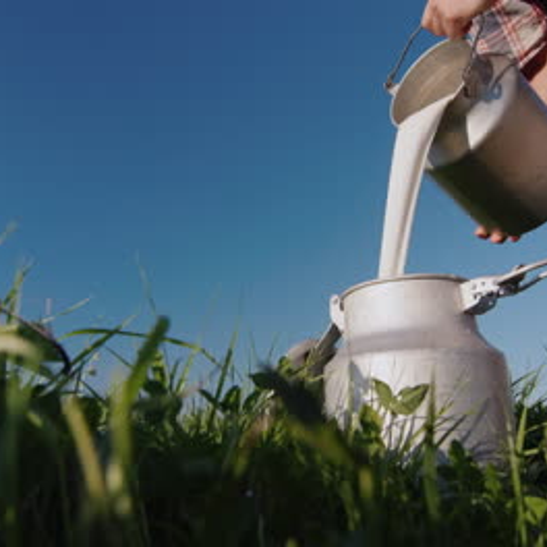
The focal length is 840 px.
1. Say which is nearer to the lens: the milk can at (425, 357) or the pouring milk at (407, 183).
milk can
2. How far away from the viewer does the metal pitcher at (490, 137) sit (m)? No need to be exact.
1.35
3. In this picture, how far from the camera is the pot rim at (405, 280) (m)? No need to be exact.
1.18
